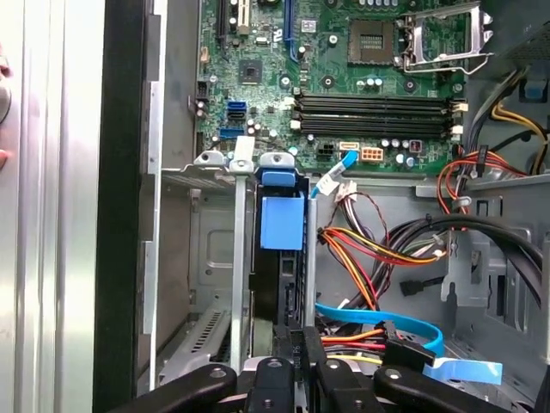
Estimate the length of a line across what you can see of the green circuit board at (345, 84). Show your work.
Physical size ≈ 23.8 cm
Opposite edges: (200, 81), (462, 88)
Size in the image = sqrt((462 - 200)^2 + (88 - 81)^2) = 262 px
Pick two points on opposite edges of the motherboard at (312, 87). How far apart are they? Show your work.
Physical size ≈ 24.1 cm
Opposite edges: (197, 87), (462, 87)
Size in the image = 462 - 197 = 265 px
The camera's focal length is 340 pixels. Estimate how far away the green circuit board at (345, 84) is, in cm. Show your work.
Depth = focal length * physical size / size in the image = 340 * 23.8 / 262 = 30.9 cm
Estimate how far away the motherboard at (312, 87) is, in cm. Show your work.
Depth = focal length * physical size / size in the image = 340 * 24.1 / 265 = 30.9 cm
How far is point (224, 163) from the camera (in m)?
0.17
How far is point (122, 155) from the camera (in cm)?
15.5
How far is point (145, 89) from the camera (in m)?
0.16
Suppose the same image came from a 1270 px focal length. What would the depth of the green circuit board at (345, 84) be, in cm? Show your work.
Depth = focal length * physical size / size in the image = 1270 * 23.8 / 262 = 115.4 cm
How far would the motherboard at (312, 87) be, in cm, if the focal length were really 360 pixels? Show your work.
Depth = focal length * physical size / size in the image = 360 * 24.1 / 265 = 32.7 cm
